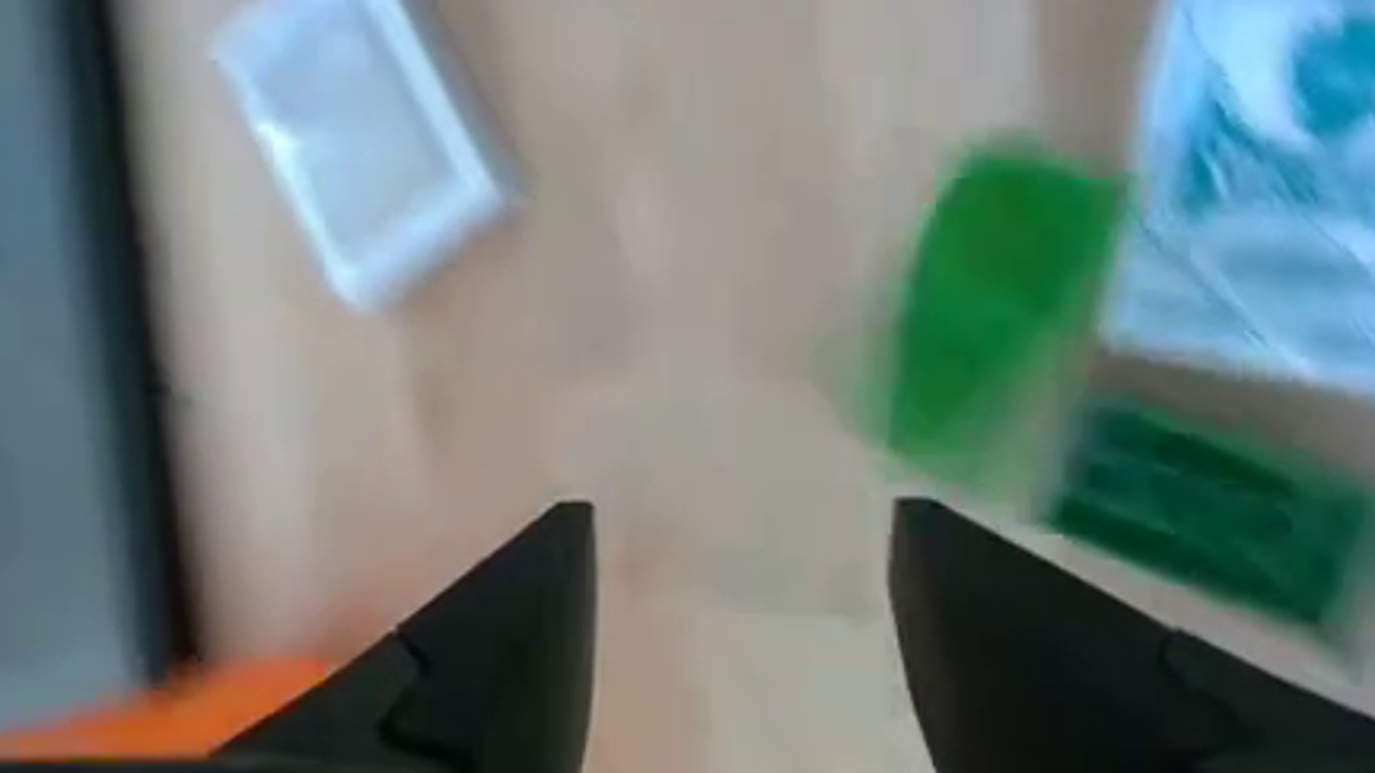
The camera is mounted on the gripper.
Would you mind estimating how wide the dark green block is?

1.2 inches.

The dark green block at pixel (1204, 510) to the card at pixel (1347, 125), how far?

3.1 inches.

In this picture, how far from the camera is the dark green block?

8.1 inches.

